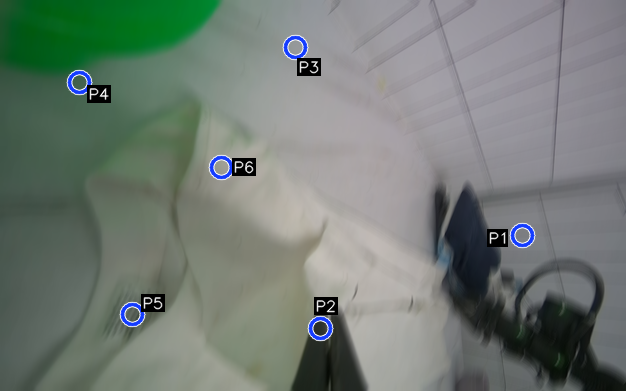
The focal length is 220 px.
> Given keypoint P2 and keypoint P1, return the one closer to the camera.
keypoint P2
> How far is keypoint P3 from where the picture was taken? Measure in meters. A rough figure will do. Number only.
0.28
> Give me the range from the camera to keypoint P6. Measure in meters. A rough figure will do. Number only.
0.17
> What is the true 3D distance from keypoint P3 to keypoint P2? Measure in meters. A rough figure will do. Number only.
0.30
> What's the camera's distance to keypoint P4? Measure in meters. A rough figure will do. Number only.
0.13
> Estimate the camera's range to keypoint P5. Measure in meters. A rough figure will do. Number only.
0.13
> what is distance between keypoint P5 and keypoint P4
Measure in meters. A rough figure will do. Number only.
0.13
